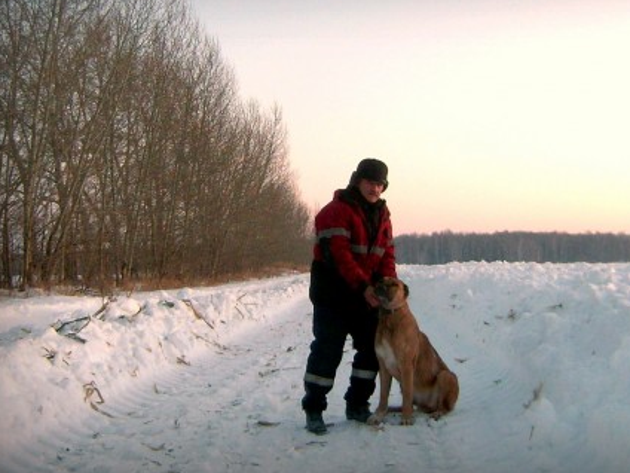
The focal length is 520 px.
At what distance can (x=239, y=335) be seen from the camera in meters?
11.3

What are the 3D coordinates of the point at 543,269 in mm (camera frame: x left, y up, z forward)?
(-6562, -957, 14292)

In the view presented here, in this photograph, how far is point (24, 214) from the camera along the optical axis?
13.5 m

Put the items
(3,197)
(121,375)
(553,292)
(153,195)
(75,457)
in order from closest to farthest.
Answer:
(75,457) → (121,375) → (553,292) → (3,197) → (153,195)

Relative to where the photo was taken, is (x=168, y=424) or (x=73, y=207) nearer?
(x=168, y=424)

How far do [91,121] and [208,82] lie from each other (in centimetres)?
1062

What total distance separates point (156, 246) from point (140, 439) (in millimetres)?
19101

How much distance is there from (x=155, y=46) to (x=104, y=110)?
5.22m

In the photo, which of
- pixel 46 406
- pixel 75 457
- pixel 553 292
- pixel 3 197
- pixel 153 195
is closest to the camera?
pixel 75 457

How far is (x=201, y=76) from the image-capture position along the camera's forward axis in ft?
80.1

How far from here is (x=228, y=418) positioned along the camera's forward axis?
510 cm

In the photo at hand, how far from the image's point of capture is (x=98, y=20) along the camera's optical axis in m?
15.3

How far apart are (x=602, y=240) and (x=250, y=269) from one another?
5219 centimetres

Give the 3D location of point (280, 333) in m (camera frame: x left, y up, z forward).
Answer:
(0.71, -2.06, 11.25)

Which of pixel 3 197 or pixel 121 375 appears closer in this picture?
pixel 121 375

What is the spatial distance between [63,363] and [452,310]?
8.57m

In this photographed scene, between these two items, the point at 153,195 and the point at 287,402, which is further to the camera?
the point at 153,195

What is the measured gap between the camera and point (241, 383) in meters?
6.69

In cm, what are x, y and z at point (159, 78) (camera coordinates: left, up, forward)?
(609, 631, 2091)

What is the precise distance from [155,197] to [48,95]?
354 inches

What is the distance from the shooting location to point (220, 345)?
991 centimetres

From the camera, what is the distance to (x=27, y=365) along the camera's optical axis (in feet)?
17.9

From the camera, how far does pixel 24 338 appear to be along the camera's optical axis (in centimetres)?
605
